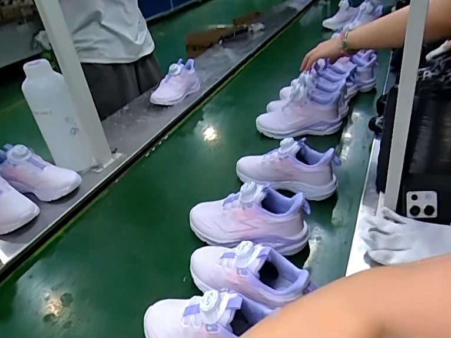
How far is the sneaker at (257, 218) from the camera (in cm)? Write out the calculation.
Edge pixels: (189, 213), (308, 229)
Actual size across the line of sight ≈ 21.2 cm
Apparent size = √((308 - 189)² + (229 - 213)²) = 120 px
Focal length ≈ 350 px
Distance = focal length × actual size / apparent size = 350 × 21.2 / 120 = 61.8 cm
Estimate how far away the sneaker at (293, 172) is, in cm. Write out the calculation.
Edge pixels: (238, 160), (337, 186)
Actual size across the line of sight ≈ 21.9 cm
Apparent size = √((337 - 238)² + (186 - 160)²) = 102 px
Distance = focal length × actual size / apparent size = 350 × 21.9 / 102 = 75.1 cm
